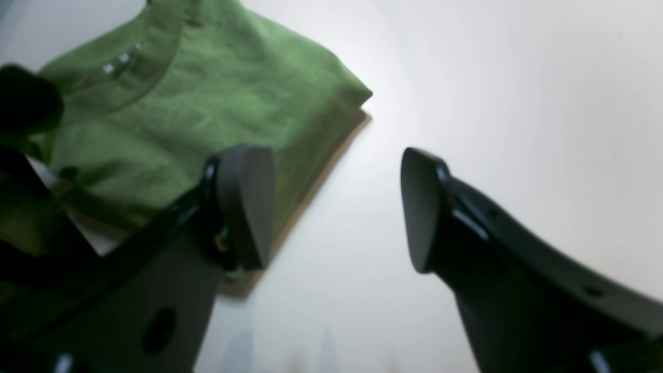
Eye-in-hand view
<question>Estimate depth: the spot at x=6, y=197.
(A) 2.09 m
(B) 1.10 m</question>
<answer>(B) 1.10 m</answer>
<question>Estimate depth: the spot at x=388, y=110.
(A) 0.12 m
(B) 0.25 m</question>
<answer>(B) 0.25 m</answer>
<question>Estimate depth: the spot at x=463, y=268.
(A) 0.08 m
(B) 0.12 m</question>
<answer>(A) 0.08 m</answer>
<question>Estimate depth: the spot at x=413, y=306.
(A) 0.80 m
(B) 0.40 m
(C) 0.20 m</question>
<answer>(C) 0.20 m</answer>
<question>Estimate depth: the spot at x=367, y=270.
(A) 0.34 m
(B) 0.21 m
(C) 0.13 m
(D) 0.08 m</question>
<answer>(B) 0.21 m</answer>
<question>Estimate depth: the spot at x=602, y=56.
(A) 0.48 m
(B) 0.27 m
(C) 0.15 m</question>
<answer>(B) 0.27 m</answer>
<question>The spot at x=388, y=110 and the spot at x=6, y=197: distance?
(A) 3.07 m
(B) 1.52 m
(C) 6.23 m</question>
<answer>(B) 1.52 m</answer>
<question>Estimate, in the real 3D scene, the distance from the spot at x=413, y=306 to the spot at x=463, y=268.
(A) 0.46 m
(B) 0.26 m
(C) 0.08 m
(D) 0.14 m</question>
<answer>(D) 0.14 m</answer>
